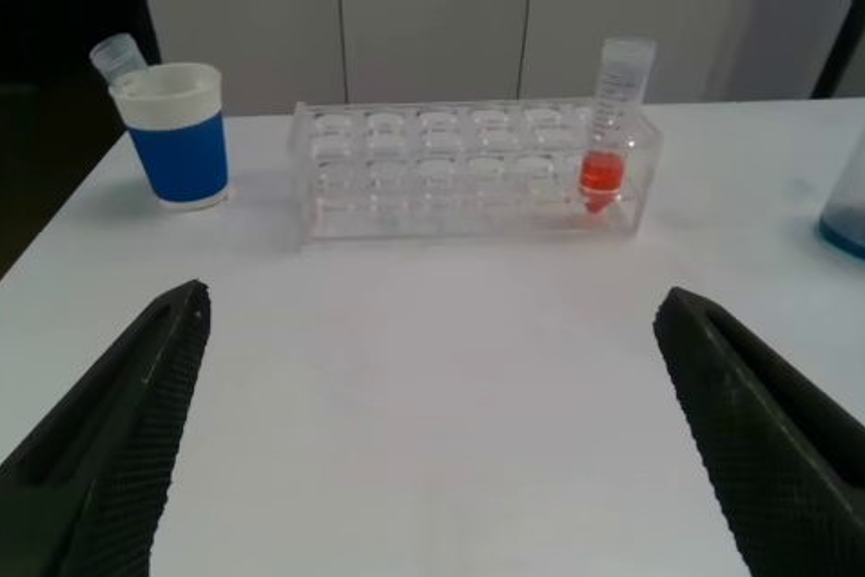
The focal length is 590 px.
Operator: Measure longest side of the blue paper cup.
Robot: The real-world length of the blue paper cup comes to approximately 11 centimeters.
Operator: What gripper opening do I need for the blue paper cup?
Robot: Measured across, the blue paper cup comes to 6 centimeters.
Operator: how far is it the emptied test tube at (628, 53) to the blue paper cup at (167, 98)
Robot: A string stretched from the emptied test tube at (628, 53) to the blue paper cup at (167, 98) would measure 29 centimeters.
